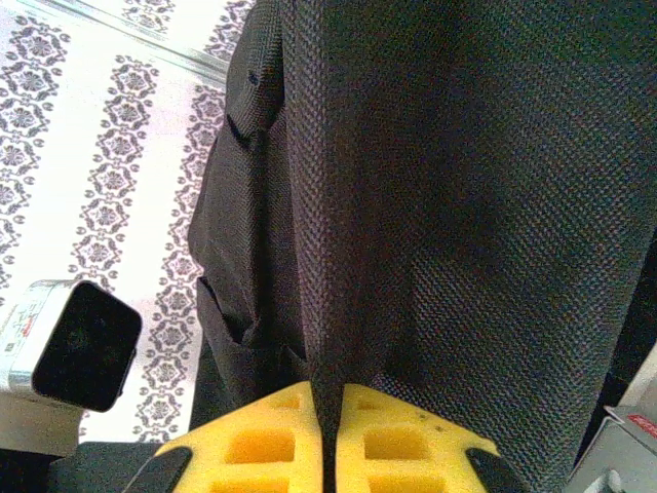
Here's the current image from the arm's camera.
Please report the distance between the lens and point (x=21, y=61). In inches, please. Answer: 24 inches
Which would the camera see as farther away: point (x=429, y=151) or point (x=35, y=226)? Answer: point (x=35, y=226)
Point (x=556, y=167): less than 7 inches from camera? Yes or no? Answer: yes
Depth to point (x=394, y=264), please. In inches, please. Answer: 4 inches
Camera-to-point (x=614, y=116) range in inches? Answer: 4 inches
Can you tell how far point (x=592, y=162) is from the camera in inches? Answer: 4 inches
